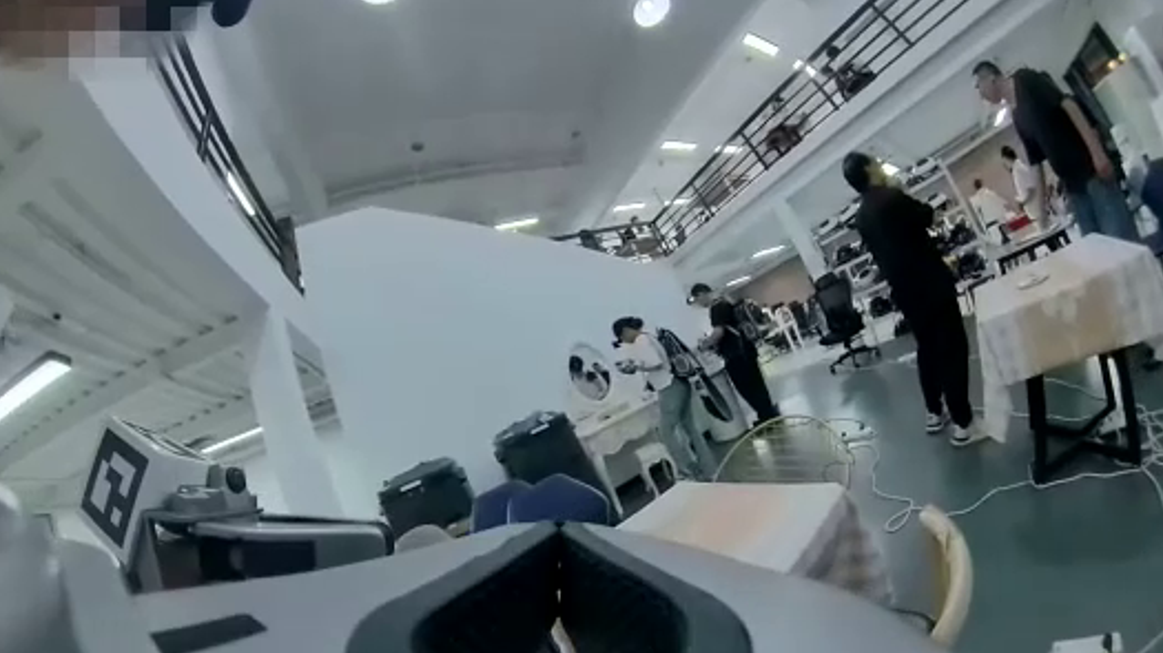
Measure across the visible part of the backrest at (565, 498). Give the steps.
Physical span ≈ 38.4 cm
Opposite edges: (515, 497), (606, 499)
Span in pixels = √((606 - 515)² + (499 - 497)²) = 91 px
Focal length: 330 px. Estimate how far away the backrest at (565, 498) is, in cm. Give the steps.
Distance from the camera = focal length · physical span / span in pixels = 330 · 38.4 / 91 = 139.3 cm
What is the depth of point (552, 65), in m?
3.920
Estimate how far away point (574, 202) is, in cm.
689.7
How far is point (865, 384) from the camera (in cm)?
257.7
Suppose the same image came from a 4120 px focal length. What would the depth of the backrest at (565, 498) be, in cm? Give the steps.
Distance from the camera = focal length · physical span / span in pixels = 4120 · 38.4 / 91 = 1738.5 cm
